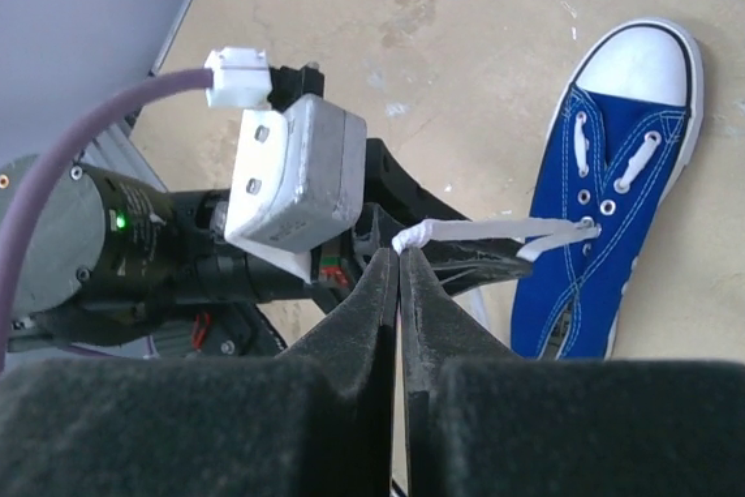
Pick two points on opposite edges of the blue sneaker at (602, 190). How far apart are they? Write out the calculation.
Physical span ≈ 8.0 cm
Edges: (541, 168), (656, 210)
Span in pixels = √((656 − 541)² + (210 − 168)²) = 122 px
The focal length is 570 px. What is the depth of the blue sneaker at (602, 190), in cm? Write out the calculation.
Depth = focal length × physical span ÷ span in pixels = 570 × 8.0 ÷ 122 = 37.4 cm
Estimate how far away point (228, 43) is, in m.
0.62
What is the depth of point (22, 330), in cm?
24.8
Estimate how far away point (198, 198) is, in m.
0.27
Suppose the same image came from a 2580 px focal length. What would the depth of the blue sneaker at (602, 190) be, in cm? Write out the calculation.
Depth = focal length × physical span ÷ span in pixels = 2580 × 8.0 ÷ 122 = 169.2 cm
